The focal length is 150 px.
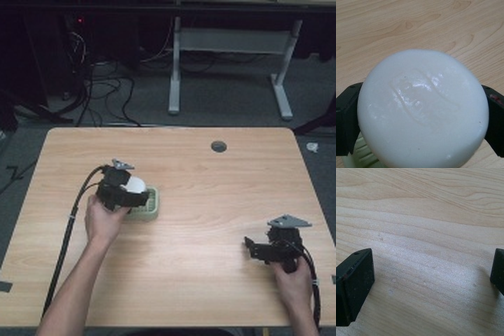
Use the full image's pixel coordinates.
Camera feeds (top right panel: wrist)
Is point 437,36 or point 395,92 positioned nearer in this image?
point 395,92

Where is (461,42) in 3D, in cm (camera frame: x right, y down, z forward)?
(5.9, -6.0, 23.1)

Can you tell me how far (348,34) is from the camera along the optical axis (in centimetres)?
20.6

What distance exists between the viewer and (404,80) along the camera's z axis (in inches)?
2.84

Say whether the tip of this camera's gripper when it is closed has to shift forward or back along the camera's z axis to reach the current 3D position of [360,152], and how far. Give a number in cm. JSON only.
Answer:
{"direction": "forward", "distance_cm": 2.0}

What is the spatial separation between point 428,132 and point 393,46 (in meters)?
0.167

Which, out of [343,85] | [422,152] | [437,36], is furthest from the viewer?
[437,36]

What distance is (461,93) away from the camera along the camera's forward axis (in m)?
0.073

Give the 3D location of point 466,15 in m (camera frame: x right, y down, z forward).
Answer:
(0.075, -0.112, 0.258)

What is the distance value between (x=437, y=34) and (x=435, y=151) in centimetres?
19.7

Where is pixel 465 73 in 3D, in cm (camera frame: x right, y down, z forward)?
(2.2, -0.5, 7.9)

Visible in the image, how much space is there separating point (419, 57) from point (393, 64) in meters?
0.014

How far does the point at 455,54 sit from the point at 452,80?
154 millimetres

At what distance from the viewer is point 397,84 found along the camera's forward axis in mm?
72

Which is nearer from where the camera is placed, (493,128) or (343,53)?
(493,128)

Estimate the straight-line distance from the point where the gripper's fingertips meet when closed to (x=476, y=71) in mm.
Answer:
129

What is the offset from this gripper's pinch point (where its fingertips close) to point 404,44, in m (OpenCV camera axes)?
(-0.019, -0.063, 0.100)

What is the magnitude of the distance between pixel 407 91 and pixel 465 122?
29mm

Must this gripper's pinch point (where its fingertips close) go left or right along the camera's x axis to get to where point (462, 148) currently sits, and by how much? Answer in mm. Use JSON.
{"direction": "right", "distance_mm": 21}

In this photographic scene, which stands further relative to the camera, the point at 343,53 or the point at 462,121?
the point at 343,53

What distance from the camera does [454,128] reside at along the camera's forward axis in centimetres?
6.7

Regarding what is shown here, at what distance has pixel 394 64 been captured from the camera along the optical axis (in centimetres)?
7.6

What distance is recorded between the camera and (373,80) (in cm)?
7.3

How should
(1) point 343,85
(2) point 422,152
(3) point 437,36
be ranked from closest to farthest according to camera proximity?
(2) point 422,152, (1) point 343,85, (3) point 437,36

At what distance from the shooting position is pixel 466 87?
75 millimetres

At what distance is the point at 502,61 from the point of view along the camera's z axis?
228 mm

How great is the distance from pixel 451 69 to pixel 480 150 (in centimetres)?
13.1
